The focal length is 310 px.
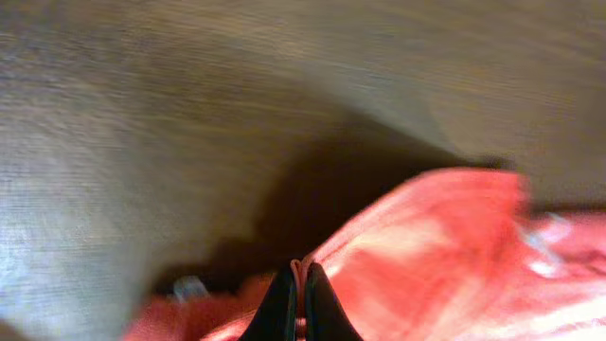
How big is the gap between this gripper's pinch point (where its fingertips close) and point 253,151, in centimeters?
6.1

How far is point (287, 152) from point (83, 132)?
7.7 centimetres

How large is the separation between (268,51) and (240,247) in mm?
93

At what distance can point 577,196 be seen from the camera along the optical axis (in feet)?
0.796

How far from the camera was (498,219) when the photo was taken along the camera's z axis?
0.184m

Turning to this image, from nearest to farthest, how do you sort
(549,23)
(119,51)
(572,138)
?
(119,51)
(549,23)
(572,138)

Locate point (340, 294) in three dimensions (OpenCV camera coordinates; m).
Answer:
(0.019, 0.065, 0.162)

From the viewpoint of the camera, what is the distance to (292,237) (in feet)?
0.530

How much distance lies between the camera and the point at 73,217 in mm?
120

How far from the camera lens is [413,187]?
16.2 cm

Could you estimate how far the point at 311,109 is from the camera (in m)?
0.134

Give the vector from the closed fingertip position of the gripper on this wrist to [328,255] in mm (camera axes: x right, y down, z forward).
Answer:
(13, 9, 60)

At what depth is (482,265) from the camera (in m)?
0.185

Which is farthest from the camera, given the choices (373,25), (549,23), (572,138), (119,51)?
(572,138)

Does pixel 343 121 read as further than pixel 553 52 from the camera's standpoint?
No

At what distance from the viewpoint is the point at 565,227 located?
0.740 ft

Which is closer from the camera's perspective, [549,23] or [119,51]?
[119,51]

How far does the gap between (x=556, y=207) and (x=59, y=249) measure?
0.320 m

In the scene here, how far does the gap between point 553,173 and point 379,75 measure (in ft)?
0.563

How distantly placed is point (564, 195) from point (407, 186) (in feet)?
0.546

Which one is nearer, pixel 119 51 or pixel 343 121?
pixel 119 51

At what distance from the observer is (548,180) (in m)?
0.220

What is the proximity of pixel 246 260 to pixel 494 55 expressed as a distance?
165 mm

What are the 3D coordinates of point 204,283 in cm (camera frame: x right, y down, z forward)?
(-5.0, 5.7, 15.5)

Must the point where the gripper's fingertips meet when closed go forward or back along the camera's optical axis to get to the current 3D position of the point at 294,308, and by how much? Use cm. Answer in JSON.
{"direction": "back", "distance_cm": 2.2}

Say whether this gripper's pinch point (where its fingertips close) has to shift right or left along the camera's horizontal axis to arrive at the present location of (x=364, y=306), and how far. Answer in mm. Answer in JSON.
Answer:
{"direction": "right", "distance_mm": 33}

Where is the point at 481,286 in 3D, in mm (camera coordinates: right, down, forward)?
(107, 70, 185)
